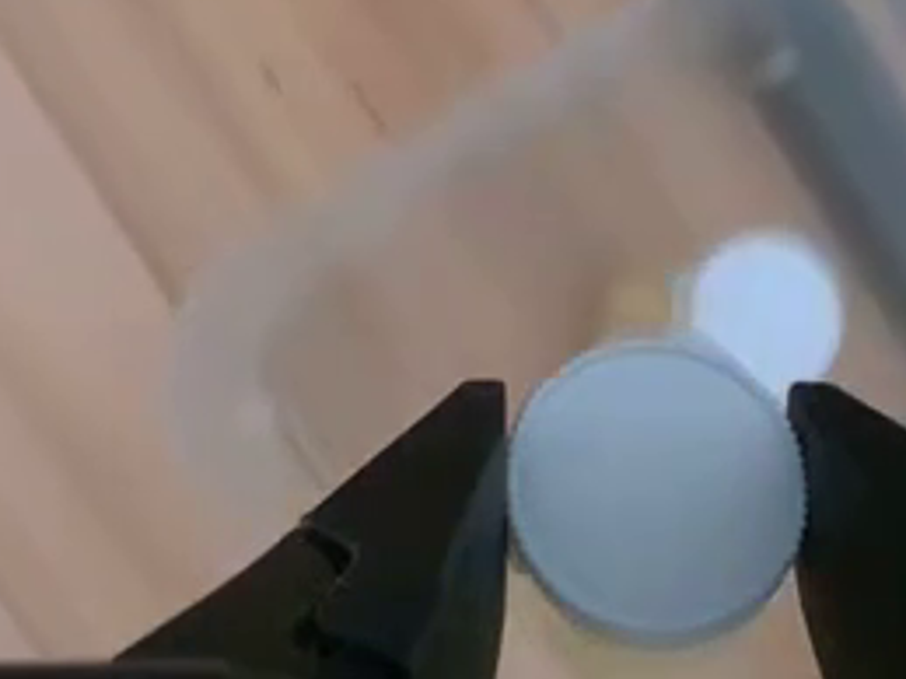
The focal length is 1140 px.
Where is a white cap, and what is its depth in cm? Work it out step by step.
Pixel: (655, 491)
Endpoints: (655, 341), (655, 642)
Span in pixels = 642 − 341 = 301 px
Physical span ≈ 2.6 cm
Distance = focal length × physical span / span in pixels = 1140 × 2.6 / 301 = 9.8 cm
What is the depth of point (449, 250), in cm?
24.6
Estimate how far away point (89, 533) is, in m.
0.229
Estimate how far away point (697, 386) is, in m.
0.102
